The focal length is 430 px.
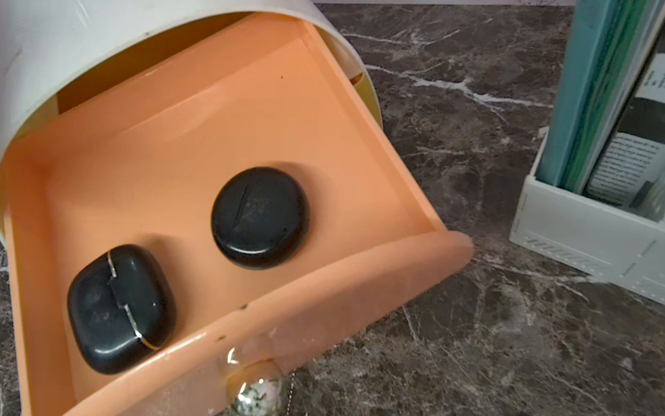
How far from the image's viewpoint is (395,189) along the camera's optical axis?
0.207m

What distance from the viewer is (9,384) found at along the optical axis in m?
0.415

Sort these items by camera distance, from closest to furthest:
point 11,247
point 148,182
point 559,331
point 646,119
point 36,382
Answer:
point 36,382 < point 11,247 < point 148,182 < point 646,119 < point 559,331

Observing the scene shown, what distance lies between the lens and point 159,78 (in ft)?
0.834

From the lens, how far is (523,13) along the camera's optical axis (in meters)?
0.489

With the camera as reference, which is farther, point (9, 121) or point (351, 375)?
point (351, 375)

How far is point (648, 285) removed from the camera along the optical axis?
315 mm

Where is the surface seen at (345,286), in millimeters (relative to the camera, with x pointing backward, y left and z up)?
(-144, -4, -24)

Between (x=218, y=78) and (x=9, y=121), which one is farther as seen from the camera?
(x=218, y=78)

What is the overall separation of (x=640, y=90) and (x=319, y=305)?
25.5 cm

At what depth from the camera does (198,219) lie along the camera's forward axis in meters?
0.232

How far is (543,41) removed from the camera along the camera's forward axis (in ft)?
1.524

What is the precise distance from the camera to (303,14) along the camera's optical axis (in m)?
0.218

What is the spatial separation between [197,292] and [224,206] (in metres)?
0.042

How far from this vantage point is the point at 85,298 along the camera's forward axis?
0.672ft

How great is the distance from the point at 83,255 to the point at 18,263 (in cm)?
2.9

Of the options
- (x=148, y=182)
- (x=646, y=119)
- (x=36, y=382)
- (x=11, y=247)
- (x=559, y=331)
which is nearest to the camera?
(x=36, y=382)

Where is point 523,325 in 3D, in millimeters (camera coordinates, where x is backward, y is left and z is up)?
(-340, -150, -85)

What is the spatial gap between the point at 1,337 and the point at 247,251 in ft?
1.290

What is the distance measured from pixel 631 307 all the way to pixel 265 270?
28.9cm

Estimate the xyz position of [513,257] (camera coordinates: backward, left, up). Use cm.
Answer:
(-36.7, -15.4, -3.9)

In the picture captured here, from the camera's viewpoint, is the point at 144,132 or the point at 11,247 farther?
the point at 144,132

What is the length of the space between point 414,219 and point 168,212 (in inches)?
5.26
